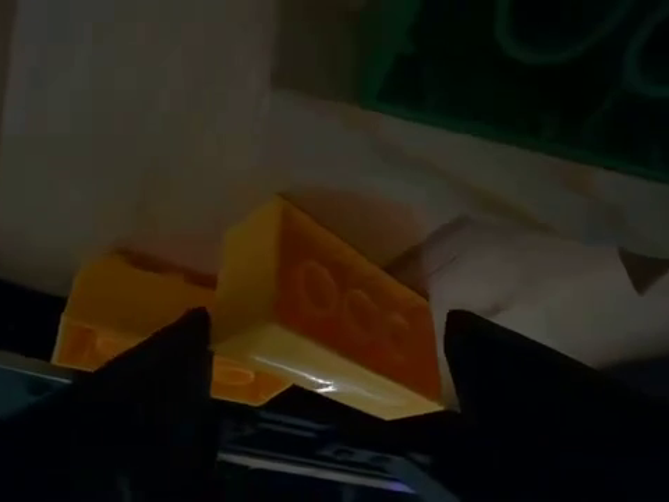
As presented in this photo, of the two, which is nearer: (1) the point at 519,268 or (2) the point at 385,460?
(1) the point at 519,268

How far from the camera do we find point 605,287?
0.438ft

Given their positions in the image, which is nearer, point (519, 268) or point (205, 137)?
point (205, 137)

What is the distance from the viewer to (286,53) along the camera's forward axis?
2.92 inches

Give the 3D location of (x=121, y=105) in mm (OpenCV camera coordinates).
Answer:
(-40, -27, 81)

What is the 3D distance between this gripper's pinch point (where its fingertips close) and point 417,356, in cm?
2.2

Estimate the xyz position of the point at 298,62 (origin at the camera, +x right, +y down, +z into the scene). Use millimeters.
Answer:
(-6, -32, 75)

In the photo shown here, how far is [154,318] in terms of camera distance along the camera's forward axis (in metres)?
0.112

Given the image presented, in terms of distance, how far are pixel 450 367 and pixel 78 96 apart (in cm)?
9.7

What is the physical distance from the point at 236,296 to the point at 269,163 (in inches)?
1.12

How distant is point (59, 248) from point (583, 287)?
0.146 meters

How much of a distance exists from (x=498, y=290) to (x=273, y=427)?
0.102 metres

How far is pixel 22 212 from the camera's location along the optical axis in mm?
105

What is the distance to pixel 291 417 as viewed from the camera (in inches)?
6.78

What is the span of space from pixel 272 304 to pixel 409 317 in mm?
48

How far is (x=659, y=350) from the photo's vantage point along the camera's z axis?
168 mm

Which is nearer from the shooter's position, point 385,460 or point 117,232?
point 117,232

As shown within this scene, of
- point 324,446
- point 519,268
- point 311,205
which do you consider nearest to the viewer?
point 311,205

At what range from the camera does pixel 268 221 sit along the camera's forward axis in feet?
0.325

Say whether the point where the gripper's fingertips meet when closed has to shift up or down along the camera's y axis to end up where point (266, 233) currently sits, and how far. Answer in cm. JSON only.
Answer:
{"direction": "up", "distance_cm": 2.4}

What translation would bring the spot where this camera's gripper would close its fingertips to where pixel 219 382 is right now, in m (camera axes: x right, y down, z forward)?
(-0.031, 0.015, 0.006)

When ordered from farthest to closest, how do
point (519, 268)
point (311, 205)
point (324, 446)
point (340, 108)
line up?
point (324, 446)
point (519, 268)
point (311, 205)
point (340, 108)

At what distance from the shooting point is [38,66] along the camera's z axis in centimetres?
7.4

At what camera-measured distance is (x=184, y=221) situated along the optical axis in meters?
0.107

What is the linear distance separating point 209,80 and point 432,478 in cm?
18.9

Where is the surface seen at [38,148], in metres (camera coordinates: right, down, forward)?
(-0.062, -0.021, 0.089)

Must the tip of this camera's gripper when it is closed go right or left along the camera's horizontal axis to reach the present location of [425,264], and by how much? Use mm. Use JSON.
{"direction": "right", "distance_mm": 23}
